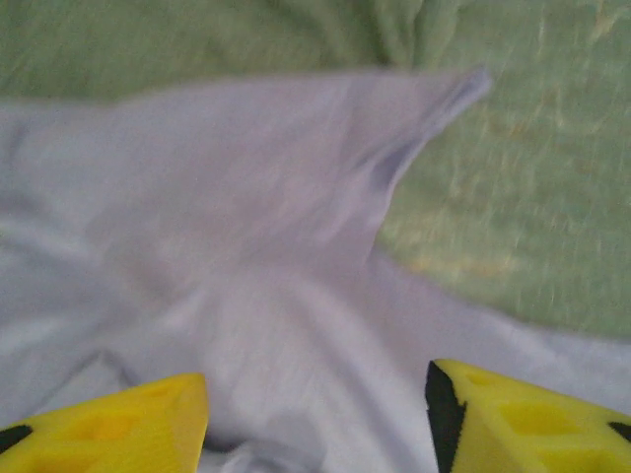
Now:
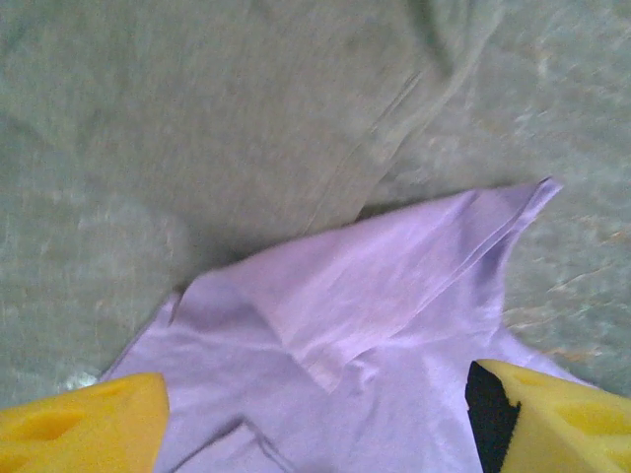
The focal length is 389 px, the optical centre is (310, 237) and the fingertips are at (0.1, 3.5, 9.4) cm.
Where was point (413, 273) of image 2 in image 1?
[267, 174]
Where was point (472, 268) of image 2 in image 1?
[357, 178]
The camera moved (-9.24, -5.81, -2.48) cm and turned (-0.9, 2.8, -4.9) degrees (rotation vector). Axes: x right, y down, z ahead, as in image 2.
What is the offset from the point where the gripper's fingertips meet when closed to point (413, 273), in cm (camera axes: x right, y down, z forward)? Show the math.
In image 1: (267, 174)
Lens distortion: small
With the camera's turn undone = (267, 174) rotated by (0.9, -2.8, 4.9) degrees = (253, 163)
Parallax in x = 253 - 413 = -160 px
Pixels from centre = 253 - 310 = -57 px
Depth = (focal length × move right - pixels from centre × move ahead) / parallax = (389 × (-9.24) - (-57) × (-2.48)) / (-160) = (-3594.36 - 141.36) / (-160) = -3735.72 / (-160) = 23.3 cm
Right of the camera = (x - centre x) × depth / focal length = (413 - 310) × 23.3 / 389 = 6.2 cm
Down from the camera = (y - centre y) × depth / focal length = (273 - 237) × 23.3 / 389 = 2.2 cm
Offset = (right, down, depth) - fingertips = (6.2, 2.2, 23.3) - (0.1, 3.5, 9.4) = (6.1, -1.3, 13.9) cm
Would the fingertips close on that exact spot? no
